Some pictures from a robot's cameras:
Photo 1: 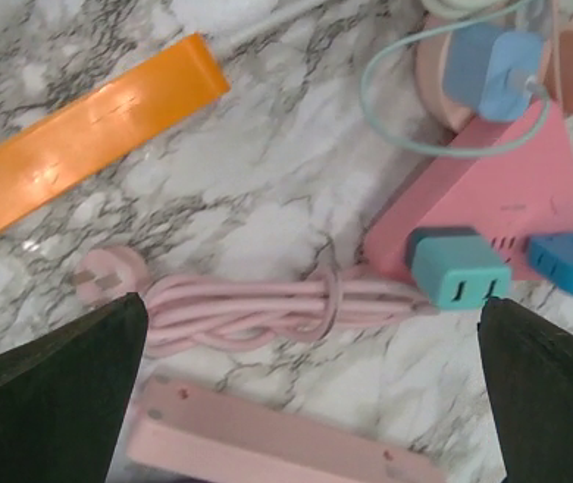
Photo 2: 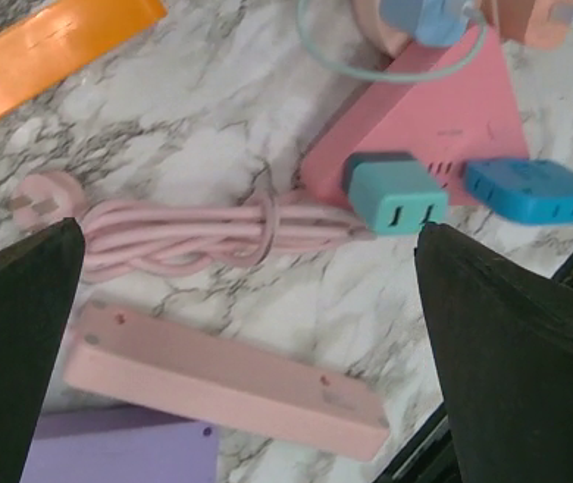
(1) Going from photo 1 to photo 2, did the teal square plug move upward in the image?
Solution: yes
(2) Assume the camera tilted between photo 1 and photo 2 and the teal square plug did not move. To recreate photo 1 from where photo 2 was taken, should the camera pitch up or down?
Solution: up
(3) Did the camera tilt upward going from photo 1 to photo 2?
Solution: no
